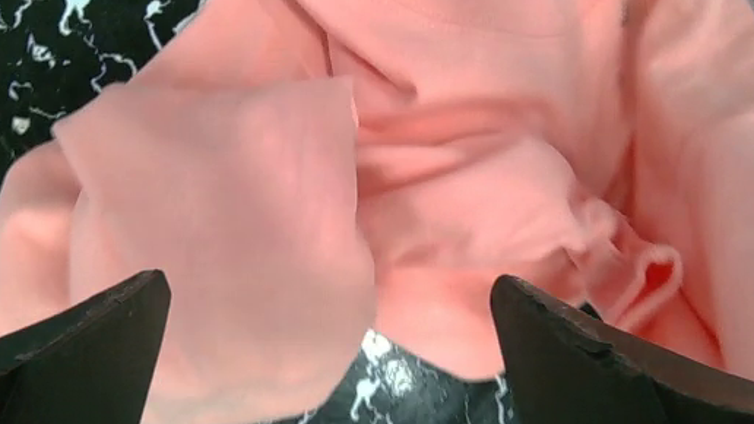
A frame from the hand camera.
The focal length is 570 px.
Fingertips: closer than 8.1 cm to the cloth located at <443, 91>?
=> No
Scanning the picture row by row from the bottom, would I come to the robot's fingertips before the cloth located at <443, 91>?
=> Yes
